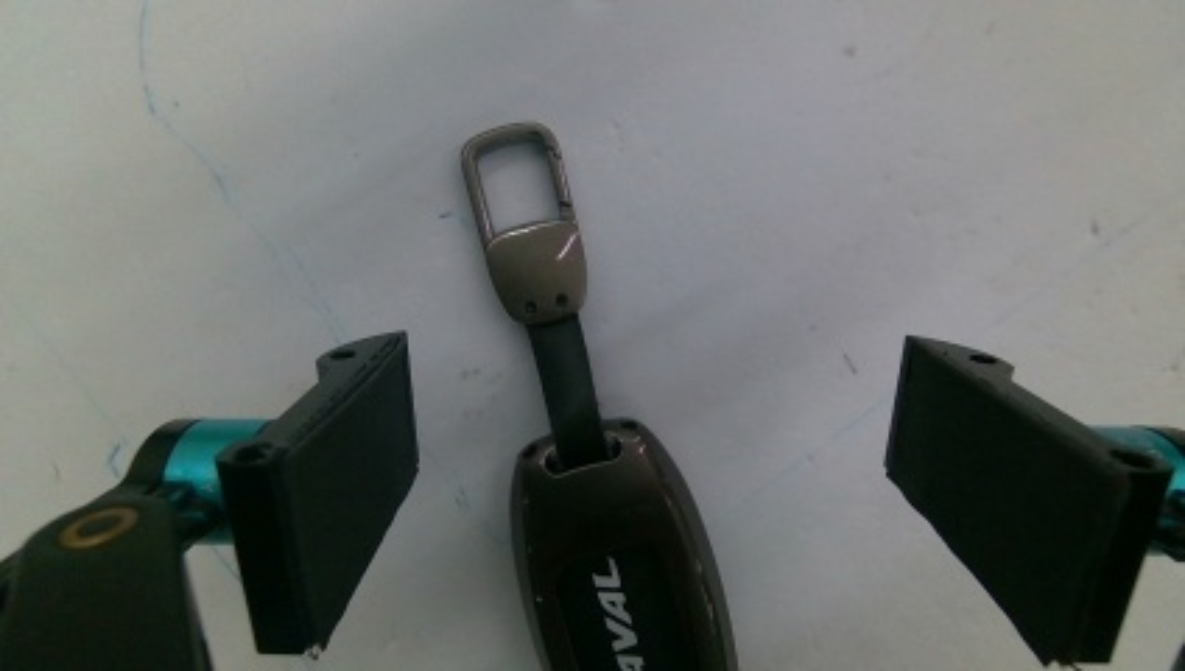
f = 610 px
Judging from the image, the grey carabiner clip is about 4.3 centimeters long.
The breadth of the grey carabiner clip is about 2.1 centimeters.
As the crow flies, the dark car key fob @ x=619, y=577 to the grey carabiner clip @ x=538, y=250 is 6.9 centimeters.
